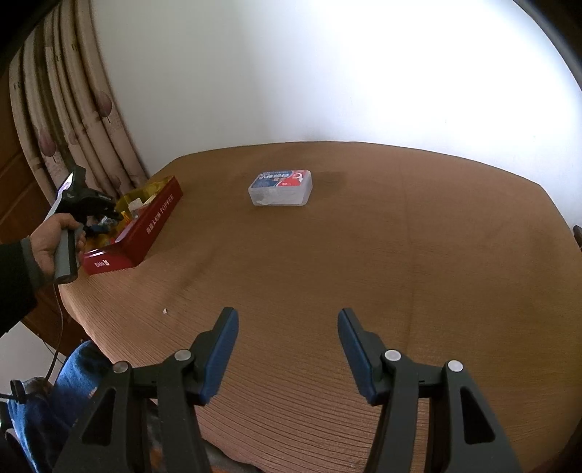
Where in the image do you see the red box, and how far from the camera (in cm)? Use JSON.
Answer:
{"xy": [142, 229], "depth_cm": 30.8}

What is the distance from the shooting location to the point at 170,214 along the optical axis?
1.279 feet

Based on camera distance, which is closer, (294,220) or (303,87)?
(294,220)

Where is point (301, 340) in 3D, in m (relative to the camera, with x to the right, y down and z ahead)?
(0.011, 0.076, 0.180)

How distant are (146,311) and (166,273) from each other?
6.2 cm

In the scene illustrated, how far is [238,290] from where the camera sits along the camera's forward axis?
23.1cm

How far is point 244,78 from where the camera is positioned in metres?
0.447

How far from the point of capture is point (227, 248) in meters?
0.281

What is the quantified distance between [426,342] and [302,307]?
0.118 meters

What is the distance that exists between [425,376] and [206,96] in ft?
2.426

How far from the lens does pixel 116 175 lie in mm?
733

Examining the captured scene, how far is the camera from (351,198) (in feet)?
1.012

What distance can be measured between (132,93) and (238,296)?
0.932 m

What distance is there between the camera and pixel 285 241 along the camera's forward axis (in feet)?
0.887

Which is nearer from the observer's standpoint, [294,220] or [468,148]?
[294,220]

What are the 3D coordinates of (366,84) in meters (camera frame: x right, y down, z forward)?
(0.172, -0.369, 0.369)

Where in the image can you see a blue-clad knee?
[62,393]

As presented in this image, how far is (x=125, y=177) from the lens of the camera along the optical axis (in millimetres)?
774

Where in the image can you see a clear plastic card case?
(282, 187)

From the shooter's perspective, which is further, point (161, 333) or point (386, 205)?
point (386, 205)
